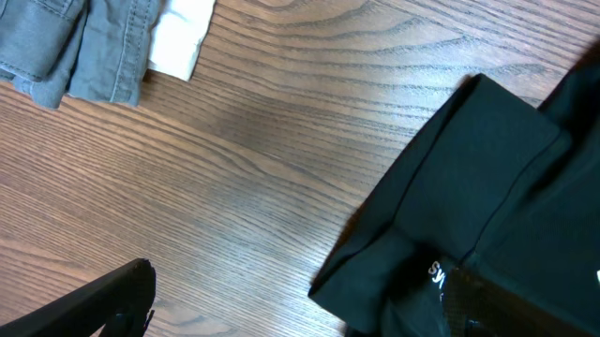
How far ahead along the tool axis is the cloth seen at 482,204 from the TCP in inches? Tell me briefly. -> About 4.2 in.
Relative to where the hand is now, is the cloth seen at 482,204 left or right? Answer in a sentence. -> I'm going with right.
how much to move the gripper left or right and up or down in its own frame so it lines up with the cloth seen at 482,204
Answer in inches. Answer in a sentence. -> The gripper should go 4.9 in right and 1.6 in down.
